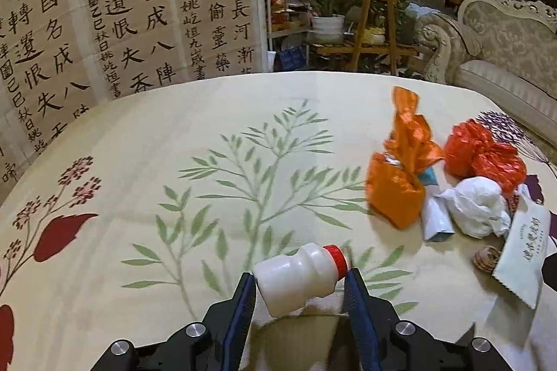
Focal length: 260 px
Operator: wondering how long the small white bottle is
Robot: Estimated 4.0 cm.
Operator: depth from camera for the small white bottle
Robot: It's about 10.7 cm away.
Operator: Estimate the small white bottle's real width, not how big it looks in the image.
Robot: About 2.1 cm, judging by the image.
